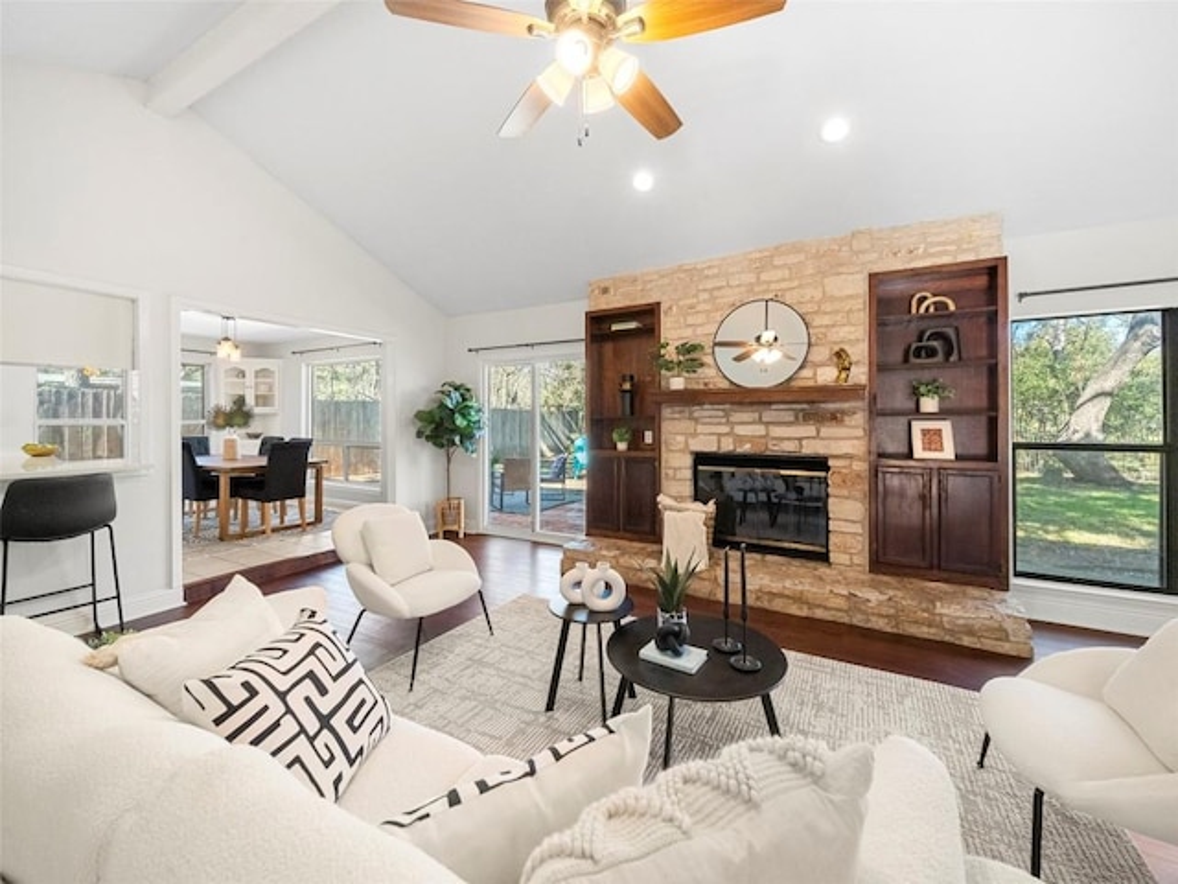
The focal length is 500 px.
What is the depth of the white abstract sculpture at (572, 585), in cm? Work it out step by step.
Edge pixels: (577, 562), (571, 603)
Actual size ≈ 20.2 cm
Apparent size = √((577 − 571)² + (603 − 562)²) = 41 px
Depth = focal length × actual size ÷ apparent size = 500 × 20.2 ÷ 41 = 246.3 cm
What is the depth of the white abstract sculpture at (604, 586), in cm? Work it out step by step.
Edge pixels: (604, 561), (604, 612)
Actual size ≈ 24.0 cm
Apparent size = 612 − 561 = 51 px
Depth = focal length × actual size ÷ apparent size = 500 × 24.0 ÷ 51 = 235.3 cm
